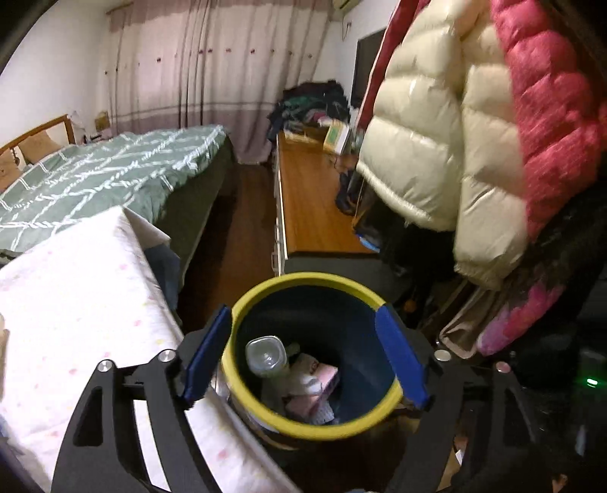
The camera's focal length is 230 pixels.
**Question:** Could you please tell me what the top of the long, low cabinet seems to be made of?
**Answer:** Brown wood, it seems.

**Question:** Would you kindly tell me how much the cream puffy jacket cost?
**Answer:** I can't tell its price from the photo.

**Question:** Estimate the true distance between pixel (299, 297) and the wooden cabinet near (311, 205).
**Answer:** Around 0.51 metres.

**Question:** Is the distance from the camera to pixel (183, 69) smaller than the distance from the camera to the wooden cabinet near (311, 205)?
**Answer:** no

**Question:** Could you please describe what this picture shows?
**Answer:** A gripper with blue pads is held over a yellow-rimmed bin containing some rubbish, in a bedroom with a green-covered bed, closed curtains, a low cabinet and hanging jackets.

